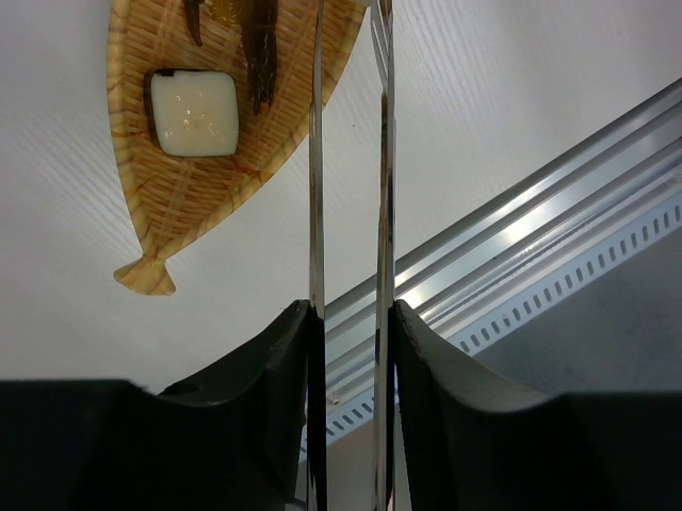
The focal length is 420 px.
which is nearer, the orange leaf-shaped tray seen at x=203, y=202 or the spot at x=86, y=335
orange leaf-shaped tray seen at x=203, y=202
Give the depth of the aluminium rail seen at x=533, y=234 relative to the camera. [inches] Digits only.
13.5
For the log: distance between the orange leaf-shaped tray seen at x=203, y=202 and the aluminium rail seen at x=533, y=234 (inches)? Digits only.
10.2
